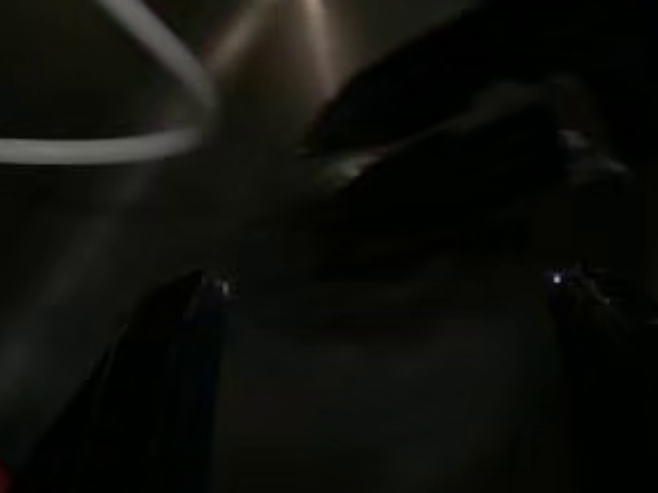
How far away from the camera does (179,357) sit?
0.091 meters

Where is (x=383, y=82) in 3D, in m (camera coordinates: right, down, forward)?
(0.015, -0.045, 0.254)

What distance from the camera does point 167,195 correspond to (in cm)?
53.2

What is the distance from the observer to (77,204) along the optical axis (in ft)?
1.651

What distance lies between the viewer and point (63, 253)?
19.49 inches

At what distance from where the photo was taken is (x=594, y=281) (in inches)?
4.00

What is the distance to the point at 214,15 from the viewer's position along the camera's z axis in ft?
1.957

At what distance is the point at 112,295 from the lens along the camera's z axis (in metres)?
0.492

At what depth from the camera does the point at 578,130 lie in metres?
0.221

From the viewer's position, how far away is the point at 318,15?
24.74 inches
